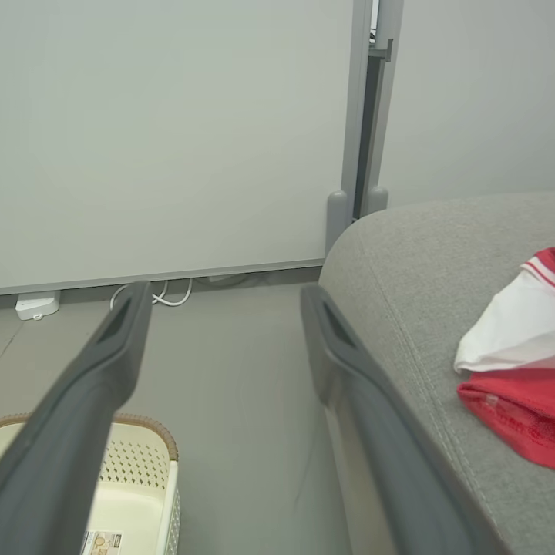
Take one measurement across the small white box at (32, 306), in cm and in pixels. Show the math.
Actual size: about 10.1 cm
Edges: (15, 308), (58, 304)
Size in pixels = sqrt((58 - 15)^2 + (308 - 304)^2) = 43 px
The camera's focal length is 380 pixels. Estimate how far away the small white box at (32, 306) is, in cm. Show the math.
Depth = focal length * actual size / size in pixels = 380 * 10.1 / 43 = 89.3 cm
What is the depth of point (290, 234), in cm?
80.9
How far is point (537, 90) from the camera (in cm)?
62.7
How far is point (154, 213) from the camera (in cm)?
77.7
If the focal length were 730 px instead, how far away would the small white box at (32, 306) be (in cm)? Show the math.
Depth = focal length * actual size / size in pixels = 730 * 10.1 / 43 = 171.5 cm
